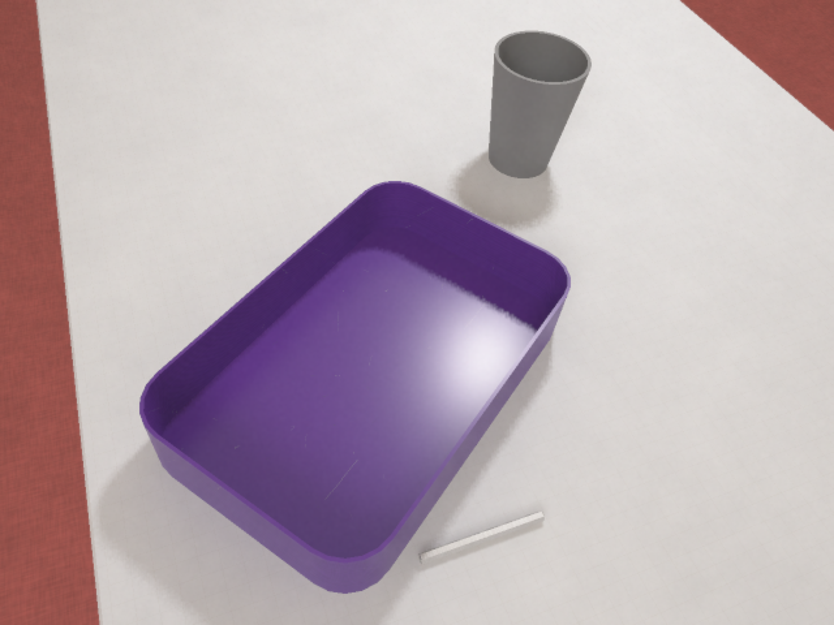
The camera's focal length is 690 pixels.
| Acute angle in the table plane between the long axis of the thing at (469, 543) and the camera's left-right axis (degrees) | 21 |
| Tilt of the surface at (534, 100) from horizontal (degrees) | 83 |
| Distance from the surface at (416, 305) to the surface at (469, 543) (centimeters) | 18.0 |
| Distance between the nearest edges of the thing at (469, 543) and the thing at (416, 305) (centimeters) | 0.9 |
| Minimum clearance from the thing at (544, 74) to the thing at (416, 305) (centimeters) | 10.5 |
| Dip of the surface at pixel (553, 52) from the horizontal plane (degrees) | 83 |
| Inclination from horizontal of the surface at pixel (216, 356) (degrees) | 90 |
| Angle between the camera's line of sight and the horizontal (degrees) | 51 |
